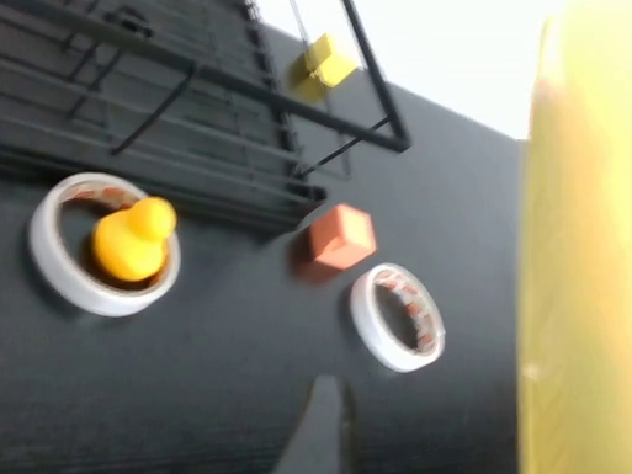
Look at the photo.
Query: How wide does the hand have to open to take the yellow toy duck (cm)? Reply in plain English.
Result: Just about 5.3 centimeters.
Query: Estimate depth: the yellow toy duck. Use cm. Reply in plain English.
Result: Somewhere near 46.9 centimeters.
